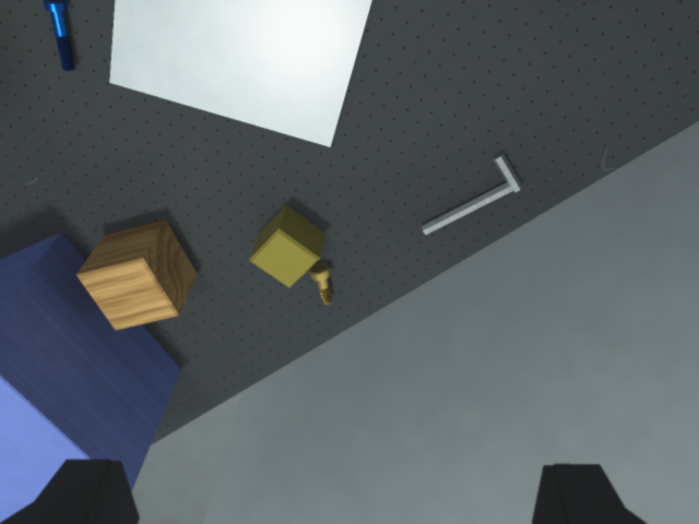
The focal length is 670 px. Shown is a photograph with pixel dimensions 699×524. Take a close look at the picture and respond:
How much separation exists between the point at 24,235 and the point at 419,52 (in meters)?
0.241

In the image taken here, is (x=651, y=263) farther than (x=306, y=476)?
No

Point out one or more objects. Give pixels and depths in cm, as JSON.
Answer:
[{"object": "cube", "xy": [287, 247], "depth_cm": 34.0}, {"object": "tile", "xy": [244, 58], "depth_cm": 30.9}, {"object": "box", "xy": [26, 384], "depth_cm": 32.1}, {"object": "hex key", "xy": [482, 200], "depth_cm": 33.9}, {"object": "bolt", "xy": [61, 32], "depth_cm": 30.5}]

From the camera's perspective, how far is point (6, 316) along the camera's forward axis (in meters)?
0.324

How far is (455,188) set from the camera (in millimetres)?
342

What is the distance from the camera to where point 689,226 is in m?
0.691

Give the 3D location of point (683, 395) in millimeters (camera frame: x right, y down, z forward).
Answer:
(286, 115, 560)

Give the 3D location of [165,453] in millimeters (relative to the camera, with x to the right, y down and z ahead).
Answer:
(-525, 548, 1931)

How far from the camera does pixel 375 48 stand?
0.304 m

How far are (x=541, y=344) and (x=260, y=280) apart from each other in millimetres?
433

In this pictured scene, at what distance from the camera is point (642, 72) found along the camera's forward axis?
0.984 ft

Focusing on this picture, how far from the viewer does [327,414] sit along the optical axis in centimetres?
91.4

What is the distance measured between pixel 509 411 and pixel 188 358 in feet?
1.261

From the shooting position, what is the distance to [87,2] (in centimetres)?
30.4

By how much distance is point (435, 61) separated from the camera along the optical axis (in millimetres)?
305

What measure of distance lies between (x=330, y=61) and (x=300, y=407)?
0.735 meters
